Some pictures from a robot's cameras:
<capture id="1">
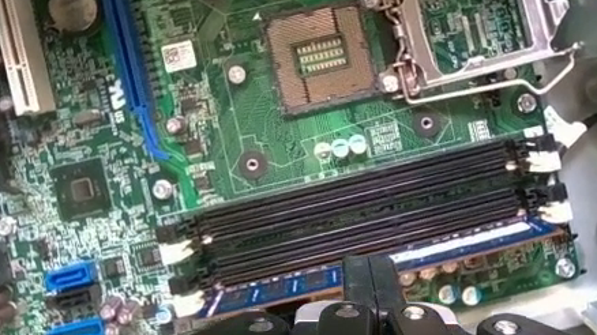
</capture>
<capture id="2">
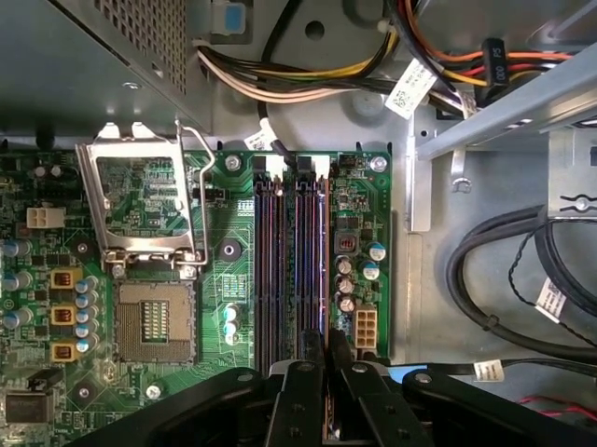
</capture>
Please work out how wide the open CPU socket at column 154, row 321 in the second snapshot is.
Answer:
4.0 cm
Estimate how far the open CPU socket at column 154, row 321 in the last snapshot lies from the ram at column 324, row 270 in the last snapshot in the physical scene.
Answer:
9.1 cm
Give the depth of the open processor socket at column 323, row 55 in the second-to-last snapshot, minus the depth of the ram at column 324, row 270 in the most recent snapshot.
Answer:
5.0 cm
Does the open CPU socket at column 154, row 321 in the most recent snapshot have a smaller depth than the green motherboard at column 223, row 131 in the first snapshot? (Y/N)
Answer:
Y
